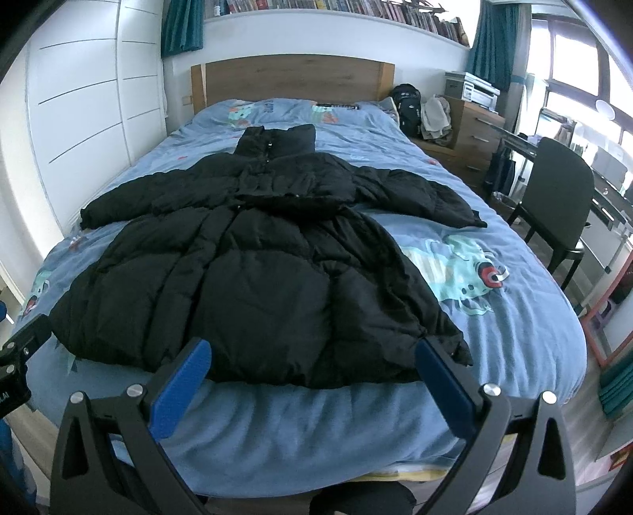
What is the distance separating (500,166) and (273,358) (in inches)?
75.59

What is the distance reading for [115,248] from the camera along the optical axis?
0.327 metres

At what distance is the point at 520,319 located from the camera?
30.9 centimetres

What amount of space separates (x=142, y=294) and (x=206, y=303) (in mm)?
91

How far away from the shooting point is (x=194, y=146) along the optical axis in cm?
94.4

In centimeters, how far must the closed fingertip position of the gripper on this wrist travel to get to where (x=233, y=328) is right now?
13.0

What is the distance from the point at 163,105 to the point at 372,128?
5.446 feet

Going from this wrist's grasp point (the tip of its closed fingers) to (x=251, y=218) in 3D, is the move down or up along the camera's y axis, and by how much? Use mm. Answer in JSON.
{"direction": "up", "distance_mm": 112}

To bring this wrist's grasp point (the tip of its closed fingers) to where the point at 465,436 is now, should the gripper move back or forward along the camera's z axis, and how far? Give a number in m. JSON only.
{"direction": "back", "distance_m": 0.074}

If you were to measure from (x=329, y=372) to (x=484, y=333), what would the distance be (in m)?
0.257

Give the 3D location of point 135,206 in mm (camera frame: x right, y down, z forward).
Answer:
(-465, -162, 500)

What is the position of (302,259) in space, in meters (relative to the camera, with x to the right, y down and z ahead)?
(-0.014, -0.011, 0.308)

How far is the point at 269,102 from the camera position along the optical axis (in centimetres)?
135.4

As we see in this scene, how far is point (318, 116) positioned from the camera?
1.278 m

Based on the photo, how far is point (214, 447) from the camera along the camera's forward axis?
185mm

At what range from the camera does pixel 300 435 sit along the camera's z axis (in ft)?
0.682

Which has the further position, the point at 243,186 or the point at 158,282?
the point at 243,186

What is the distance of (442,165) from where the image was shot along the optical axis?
1525 mm

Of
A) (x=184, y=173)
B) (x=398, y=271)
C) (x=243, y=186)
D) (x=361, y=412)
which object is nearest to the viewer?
(x=361, y=412)

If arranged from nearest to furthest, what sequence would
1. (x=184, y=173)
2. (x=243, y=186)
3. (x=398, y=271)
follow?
1. (x=398, y=271)
2. (x=243, y=186)
3. (x=184, y=173)

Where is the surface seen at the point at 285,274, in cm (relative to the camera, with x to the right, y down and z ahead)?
(-3.3, 0.7, 28.5)

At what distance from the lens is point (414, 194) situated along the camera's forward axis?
0.496 meters

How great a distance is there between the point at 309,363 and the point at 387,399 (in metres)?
0.102

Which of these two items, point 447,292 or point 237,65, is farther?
point 237,65

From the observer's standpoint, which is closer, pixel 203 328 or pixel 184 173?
pixel 203 328

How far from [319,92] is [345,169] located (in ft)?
4.543

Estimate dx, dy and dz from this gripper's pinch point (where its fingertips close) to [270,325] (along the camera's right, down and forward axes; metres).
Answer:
(-0.044, 0.021, 0.108)
